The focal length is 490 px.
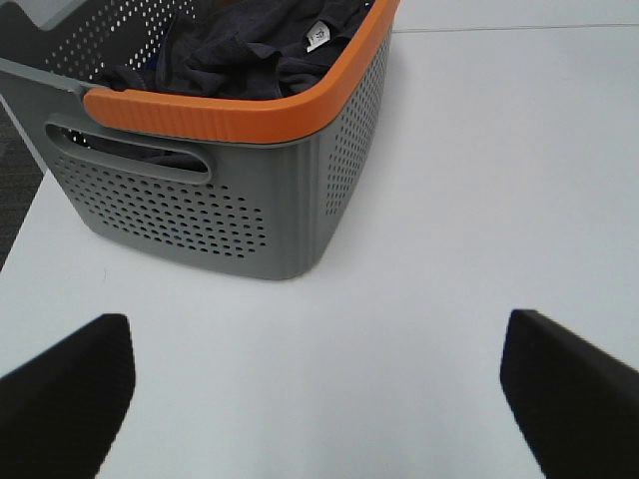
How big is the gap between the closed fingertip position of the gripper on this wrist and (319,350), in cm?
27.7

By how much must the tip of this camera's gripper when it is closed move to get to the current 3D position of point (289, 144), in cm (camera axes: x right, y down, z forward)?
(-1.7, -7.6, 17.7)

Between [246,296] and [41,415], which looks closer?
[41,415]

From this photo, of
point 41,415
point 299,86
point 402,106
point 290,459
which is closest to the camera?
point 41,415

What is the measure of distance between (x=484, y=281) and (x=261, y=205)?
0.212m

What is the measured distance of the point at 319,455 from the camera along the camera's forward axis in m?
0.339

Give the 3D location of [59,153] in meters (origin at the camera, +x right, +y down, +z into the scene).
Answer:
(-0.187, -0.047, 0.360)

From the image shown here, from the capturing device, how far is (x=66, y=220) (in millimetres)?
481

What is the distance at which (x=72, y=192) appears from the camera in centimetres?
40.7

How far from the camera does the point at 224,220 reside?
1.199 ft

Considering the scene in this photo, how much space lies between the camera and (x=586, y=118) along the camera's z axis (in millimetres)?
571

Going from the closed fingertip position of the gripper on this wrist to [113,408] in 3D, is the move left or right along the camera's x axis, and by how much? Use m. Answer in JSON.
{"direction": "left", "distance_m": 0.045}

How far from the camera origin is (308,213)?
368 millimetres

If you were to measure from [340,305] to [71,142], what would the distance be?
0.241m

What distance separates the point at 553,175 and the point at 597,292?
0.142 metres

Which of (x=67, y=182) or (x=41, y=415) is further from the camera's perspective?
(x=67, y=182)

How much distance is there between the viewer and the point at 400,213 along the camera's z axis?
481 millimetres

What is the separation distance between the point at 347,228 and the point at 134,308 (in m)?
0.202

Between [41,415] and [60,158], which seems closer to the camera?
[41,415]

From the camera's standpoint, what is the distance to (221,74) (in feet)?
1.666

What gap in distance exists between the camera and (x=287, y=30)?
0.545 metres

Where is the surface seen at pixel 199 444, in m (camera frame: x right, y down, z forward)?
(-0.082, 0.158, 0.345)

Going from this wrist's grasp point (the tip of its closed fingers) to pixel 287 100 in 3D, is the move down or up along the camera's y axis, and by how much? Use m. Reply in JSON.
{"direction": "up", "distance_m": 0.099}

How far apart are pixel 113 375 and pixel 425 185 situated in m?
0.431

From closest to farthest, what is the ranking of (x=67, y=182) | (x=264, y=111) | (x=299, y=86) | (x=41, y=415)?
(x=41, y=415)
(x=264, y=111)
(x=67, y=182)
(x=299, y=86)

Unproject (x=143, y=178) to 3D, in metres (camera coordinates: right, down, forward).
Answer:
(-0.123, -0.028, 0.349)

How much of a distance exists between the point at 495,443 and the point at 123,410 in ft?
0.994
